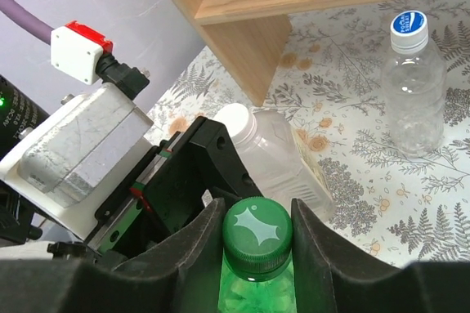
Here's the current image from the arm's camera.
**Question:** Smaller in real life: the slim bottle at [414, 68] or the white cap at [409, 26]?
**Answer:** the white cap

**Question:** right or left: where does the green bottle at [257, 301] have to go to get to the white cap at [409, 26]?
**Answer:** right

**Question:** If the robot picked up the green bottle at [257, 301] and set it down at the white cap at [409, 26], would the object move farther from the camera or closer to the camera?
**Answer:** farther

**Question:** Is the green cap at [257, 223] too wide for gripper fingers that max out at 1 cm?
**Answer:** yes

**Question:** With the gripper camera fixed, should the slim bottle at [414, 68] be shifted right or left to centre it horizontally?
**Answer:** left

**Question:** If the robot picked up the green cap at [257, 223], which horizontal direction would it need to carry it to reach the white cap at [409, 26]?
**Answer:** right

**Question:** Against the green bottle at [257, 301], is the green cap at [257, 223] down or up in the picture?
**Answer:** up

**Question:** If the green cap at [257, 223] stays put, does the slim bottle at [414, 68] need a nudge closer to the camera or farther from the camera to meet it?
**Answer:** closer

